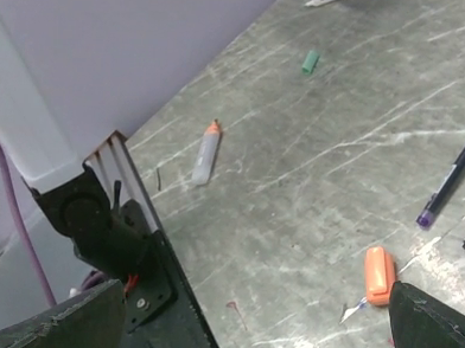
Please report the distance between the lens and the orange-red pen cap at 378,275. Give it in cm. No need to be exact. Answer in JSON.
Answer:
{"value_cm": 37}
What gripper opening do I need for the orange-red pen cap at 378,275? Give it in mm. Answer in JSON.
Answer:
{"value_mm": 25}
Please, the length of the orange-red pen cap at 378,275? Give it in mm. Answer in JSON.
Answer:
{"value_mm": 49}
